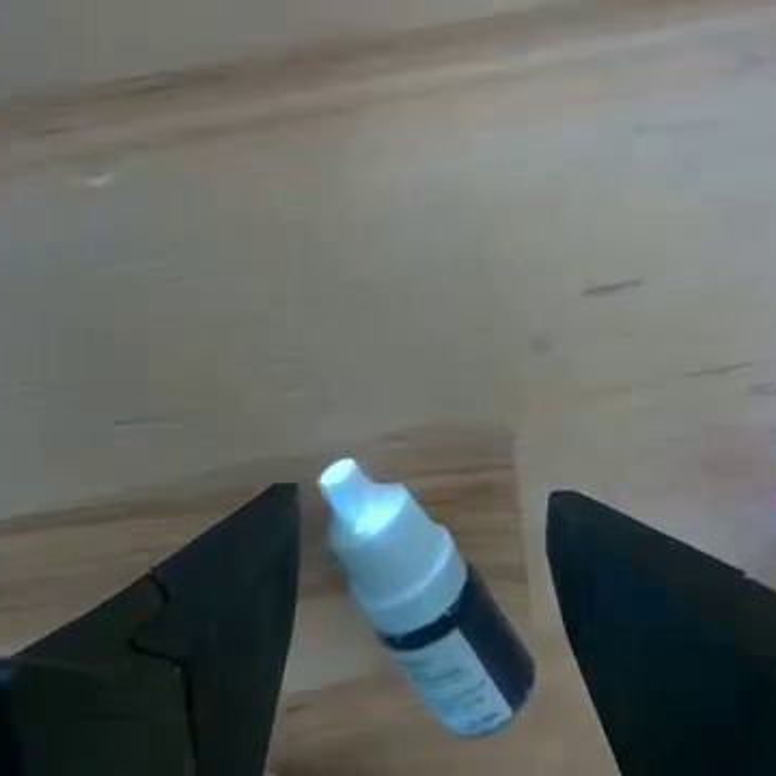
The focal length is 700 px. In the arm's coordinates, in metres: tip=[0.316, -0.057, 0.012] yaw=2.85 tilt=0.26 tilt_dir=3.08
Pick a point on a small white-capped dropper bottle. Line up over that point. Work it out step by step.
Small white-capped dropper bottle: pixel (419, 611)
Where the gripper would land: (426, 515)
Gap right in the image ≈ -0.004 m
Gap up in the image ≈ -0.010 m
Image right, in the arm's axes = (cos(yaw), sin(yaw)) = (cos(2.85), sin(2.85)) = (-0.958, 0.287)
Image up, in the arm's axes = (-sin(yaw), cos(yaw)) = (-0.287, -0.958)
Move = gap right × image right + gap up × image up = -0.004 × (-0.958, 0.287) + (-0.010) × (-0.287, -0.958) = (0.007, 0.008) m
Target = tip + move = (0.316, -0.057) + (0.007, 0.008) = (0.323, -0.049) m
Length of the move = √(0.007² + 0.008²) = 0.011 m
Lined up to begin with (within 0.02 m)? 0.011 < 0.02, so yes
